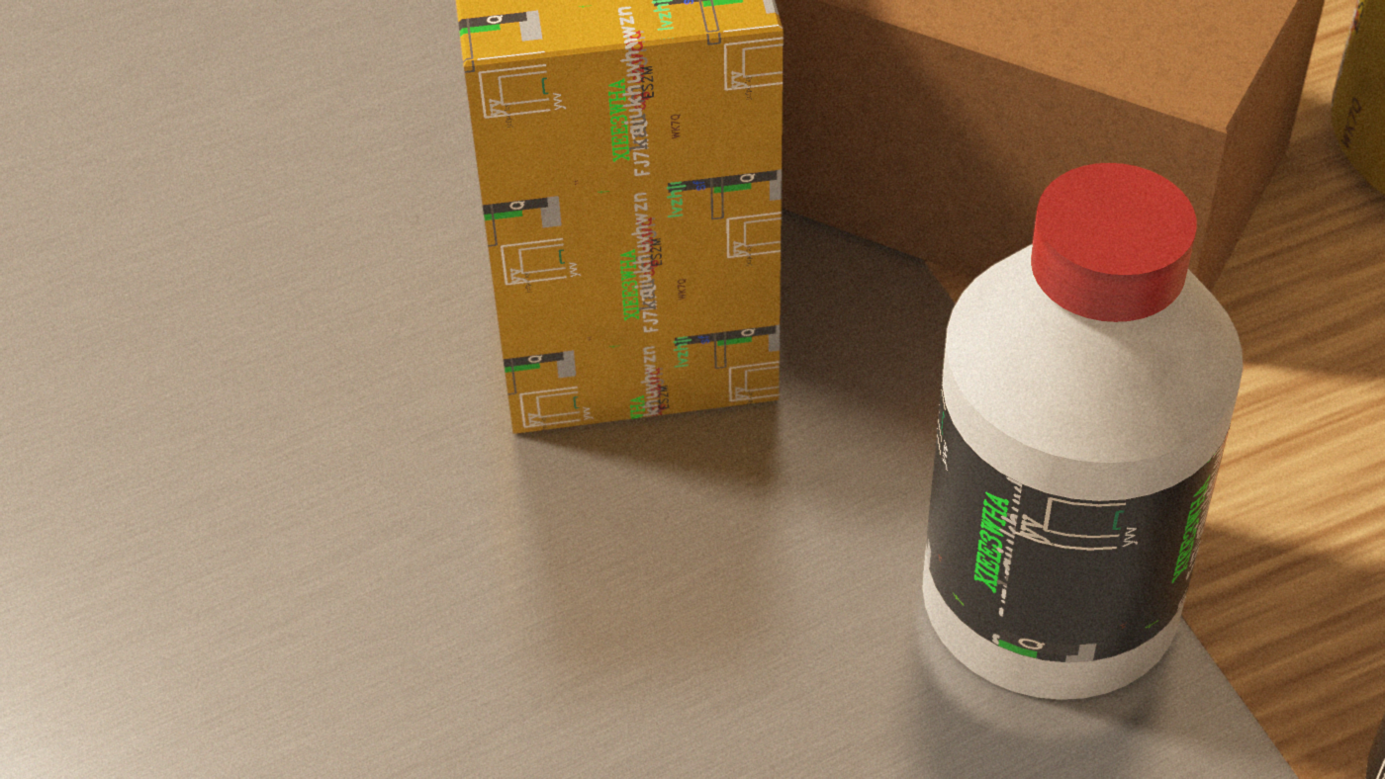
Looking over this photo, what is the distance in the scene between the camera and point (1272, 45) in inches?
20.30

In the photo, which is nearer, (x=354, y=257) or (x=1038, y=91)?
(x=1038, y=91)

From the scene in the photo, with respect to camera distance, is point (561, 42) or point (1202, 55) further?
point (1202, 55)

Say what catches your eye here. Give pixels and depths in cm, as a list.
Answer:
- bottle (1078,441): 42.5 cm

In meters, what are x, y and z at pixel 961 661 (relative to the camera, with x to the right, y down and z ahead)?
(0.061, 0.062, 0.496)

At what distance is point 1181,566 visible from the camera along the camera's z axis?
467mm

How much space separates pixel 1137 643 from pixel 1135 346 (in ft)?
0.288

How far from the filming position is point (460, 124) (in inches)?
24.33

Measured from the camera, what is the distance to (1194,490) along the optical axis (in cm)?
44.4

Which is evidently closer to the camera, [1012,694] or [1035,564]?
[1035,564]

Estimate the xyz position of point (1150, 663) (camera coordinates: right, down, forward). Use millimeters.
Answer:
(103, 62, 492)

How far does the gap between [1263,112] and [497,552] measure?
0.707 ft

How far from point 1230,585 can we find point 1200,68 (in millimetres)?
121

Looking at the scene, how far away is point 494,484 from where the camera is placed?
1.750 feet

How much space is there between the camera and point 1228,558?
0.514m

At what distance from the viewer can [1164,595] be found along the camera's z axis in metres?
0.470

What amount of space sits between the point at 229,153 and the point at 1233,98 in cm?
27.6

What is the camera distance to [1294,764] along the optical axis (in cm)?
47.7
